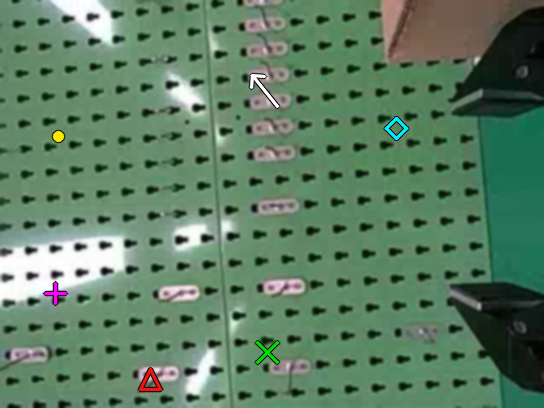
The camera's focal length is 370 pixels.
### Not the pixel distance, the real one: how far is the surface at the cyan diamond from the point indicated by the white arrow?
around 28.5 centimeters

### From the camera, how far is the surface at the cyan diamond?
around 65.8 centimeters

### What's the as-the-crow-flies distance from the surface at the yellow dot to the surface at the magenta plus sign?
around 29.8 centimeters

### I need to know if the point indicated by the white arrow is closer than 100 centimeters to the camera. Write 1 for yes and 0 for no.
1

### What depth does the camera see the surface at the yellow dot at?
around 72.3 centimeters

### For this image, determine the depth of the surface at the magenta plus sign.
around 72.0 centimeters

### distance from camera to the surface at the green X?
around 68.0 centimeters

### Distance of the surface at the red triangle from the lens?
around 70.0 centimeters

